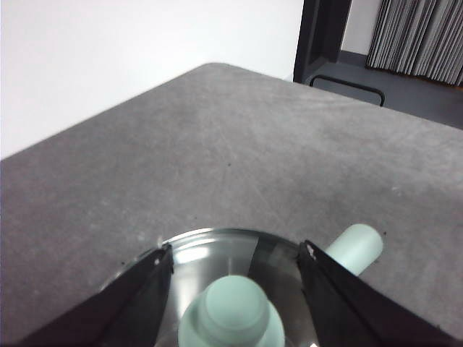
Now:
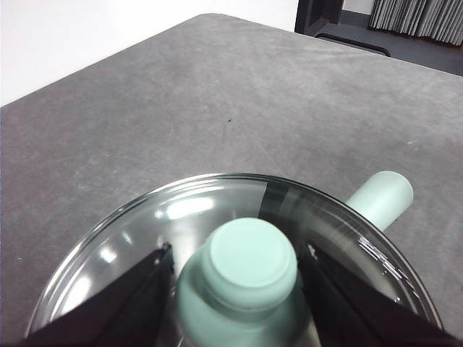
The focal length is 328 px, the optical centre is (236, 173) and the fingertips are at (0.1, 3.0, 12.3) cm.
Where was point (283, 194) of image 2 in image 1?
[272, 247]
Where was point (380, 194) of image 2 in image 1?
[355, 244]
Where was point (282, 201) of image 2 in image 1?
[271, 252]
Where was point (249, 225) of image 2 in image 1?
[237, 283]
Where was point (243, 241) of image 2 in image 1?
[231, 295]
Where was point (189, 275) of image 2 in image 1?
[189, 317]
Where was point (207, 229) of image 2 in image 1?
[206, 275]
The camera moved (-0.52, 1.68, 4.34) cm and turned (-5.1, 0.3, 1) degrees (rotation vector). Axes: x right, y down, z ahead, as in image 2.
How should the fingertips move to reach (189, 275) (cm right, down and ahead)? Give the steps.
In image 1: (189, 317)
Lens distortion: small
With the camera's turn undone = (189, 317) rotated by (5.1, -0.3, -1) degrees = (191, 284)
Disparity in y = 284 - 275 = 9 px, too small to triangulate
Estimated depth ≈ 11.5 cm
Right of the camera = (x - centre x) × depth / focal length = (189 - 236) × 11.5 / 328 = -1.6 cm
Down from the camera = (y - centre y) × depth / focal length = (275 - 173) × 11.5 / 328 = 3.6 cm
Offset = (right, down, depth) - fingertips = (-1.6, 3.6, 11.5) - (0.1, 3.0, 12.3) = (-1.7, 0.6, -0.8) cm
Between the fingers? yes
